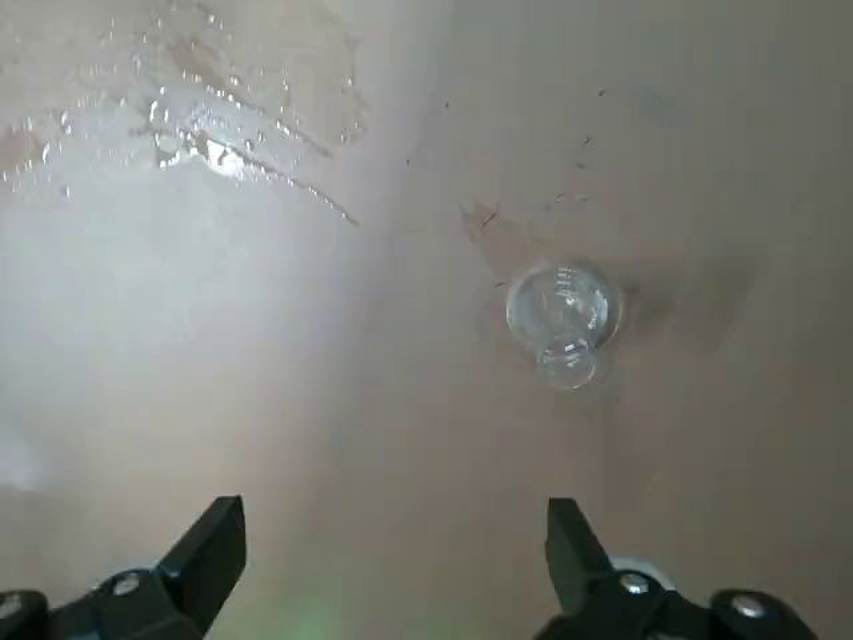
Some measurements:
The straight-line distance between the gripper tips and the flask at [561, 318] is 324 millimetres.
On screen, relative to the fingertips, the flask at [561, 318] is higher.
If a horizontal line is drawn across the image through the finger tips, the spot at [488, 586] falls below it.
